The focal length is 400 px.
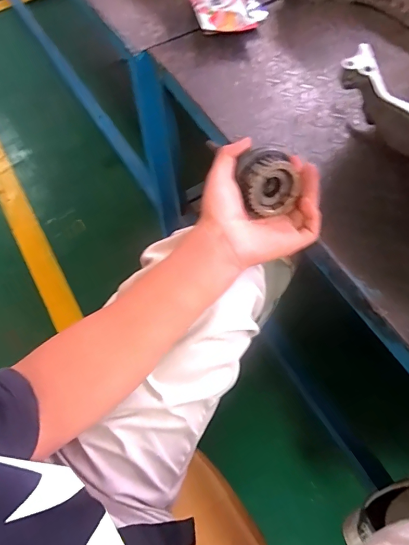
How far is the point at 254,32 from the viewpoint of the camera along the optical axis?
2.327 feet

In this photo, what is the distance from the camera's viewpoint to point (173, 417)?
1.357ft

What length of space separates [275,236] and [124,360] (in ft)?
0.610

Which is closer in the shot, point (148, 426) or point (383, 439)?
point (148, 426)

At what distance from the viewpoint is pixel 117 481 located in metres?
0.415

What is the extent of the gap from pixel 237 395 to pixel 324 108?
73.2 centimetres

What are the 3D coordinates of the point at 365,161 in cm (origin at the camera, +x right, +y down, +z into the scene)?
(22.9, -15.6, 57.8)

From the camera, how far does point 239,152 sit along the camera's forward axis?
416 millimetres

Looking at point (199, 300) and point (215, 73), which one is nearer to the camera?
point (199, 300)

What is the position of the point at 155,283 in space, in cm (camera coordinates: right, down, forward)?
(-4.7, 1.1, 37.7)

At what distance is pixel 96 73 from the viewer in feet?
6.443

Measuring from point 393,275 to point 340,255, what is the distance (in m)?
0.065

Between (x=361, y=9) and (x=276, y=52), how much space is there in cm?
19.6

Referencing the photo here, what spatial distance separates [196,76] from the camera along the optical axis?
673mm

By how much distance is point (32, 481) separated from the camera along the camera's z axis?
31.7 centimetres

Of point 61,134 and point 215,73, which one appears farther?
point 61,134

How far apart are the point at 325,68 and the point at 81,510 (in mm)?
725

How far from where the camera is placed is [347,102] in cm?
63.1

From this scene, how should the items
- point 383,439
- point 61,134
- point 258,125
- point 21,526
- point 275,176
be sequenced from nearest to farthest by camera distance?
1. point 21,526
2. point 275,176
3. point 258,125
4. point 383,439
5. point 61,134

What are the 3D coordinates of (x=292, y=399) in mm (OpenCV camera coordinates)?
(230, 337, 1038)

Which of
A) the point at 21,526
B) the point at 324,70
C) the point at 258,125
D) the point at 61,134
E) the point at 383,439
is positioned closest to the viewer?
the point at 21,526

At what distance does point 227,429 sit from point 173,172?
2.246 ft

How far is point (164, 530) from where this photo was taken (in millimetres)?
441
